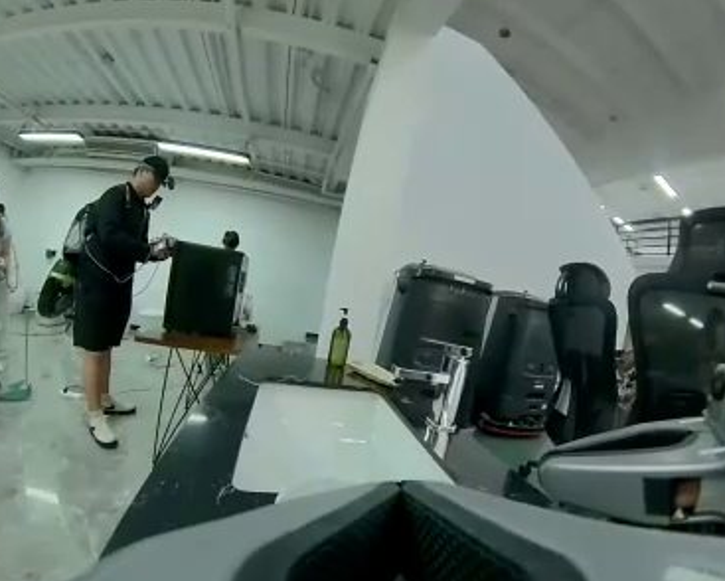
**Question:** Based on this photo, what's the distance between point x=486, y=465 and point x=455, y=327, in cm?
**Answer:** It comes to 129.7 centimeters.

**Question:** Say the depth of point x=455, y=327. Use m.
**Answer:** Close to 1.656 meters.

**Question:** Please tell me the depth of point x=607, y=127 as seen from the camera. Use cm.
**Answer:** Point x=607, y=127 sits about 337.9 centimeters away.

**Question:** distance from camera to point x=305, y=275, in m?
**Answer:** Estimated at 4.677 meters.

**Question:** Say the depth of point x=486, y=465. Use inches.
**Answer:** 16.0 inches, roughly.

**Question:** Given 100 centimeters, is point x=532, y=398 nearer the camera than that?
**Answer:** No.

